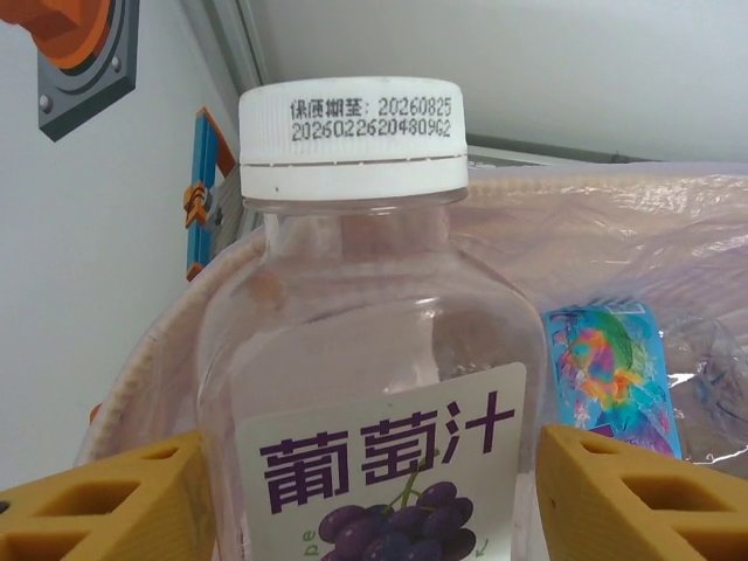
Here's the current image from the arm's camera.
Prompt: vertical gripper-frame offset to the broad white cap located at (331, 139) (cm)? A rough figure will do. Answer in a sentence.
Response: In the gripper's frame, the broad white cap located at (331, 139) sits relative to its pointing line, up or down, at 6 centimetres up.

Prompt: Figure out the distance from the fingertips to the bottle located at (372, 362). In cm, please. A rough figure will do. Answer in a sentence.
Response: Measured at the fingertips, my distance to the bottle located at (372, 362) is 3 centimetres.

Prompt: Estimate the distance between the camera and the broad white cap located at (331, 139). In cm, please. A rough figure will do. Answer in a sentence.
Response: From where the picture was taken, the broad white cap located at (331, 139) is about 7 centimetres away.

